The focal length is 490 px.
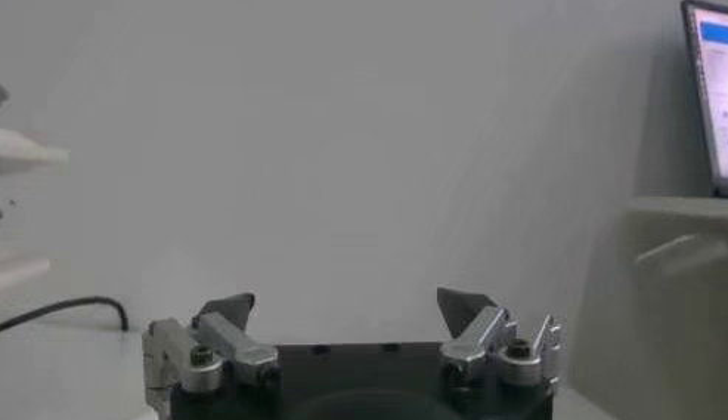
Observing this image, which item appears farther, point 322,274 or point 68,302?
point 322,274

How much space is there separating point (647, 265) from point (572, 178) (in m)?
0.130

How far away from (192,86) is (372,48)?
0.207 m

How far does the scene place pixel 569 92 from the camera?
0.601m

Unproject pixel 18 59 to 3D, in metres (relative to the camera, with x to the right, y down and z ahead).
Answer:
(-0.369, -0.160, 0.489)

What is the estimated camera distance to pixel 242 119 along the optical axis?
0.531 metres

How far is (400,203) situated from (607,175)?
0.868 ft

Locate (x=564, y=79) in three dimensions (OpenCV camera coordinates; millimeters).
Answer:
(243, -159, 599)

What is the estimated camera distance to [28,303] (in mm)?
512

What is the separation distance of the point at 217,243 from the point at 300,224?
0.095 meters

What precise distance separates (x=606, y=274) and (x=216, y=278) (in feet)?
1.550

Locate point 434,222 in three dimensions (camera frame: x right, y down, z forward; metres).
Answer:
(0.082, 0.014, 0.578)

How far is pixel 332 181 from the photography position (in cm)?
55.3

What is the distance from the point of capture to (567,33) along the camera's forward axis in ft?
1.958

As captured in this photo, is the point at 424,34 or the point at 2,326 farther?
the point at 424,34

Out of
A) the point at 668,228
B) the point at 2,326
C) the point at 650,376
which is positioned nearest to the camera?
the point at 2,326

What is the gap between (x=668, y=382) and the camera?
643 mm

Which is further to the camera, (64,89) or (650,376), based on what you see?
(650,376)

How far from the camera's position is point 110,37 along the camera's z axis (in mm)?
502

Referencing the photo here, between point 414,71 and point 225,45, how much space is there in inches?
8.49

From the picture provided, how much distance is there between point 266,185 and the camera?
0.541 m

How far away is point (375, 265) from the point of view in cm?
56.8

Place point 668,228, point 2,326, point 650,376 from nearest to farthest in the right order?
point 2,326 < point 668,228 < point 650,376
